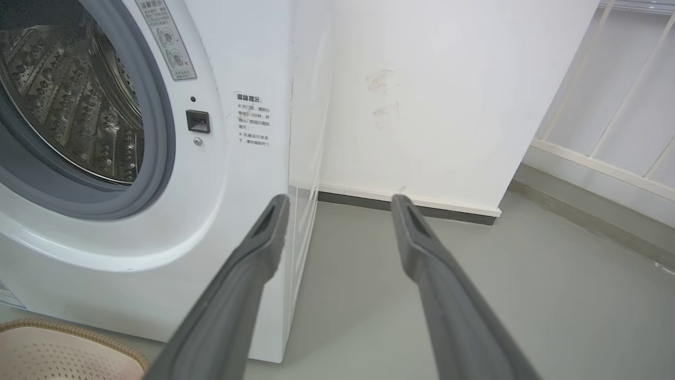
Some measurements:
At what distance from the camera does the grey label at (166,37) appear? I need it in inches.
9 inches
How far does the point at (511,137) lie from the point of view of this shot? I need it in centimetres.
85 centimetres
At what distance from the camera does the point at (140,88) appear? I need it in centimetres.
25 centimetres
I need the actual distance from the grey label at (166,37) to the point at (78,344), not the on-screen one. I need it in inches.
19 inches
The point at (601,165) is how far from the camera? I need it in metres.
1.16 metres
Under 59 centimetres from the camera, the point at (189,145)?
Yes
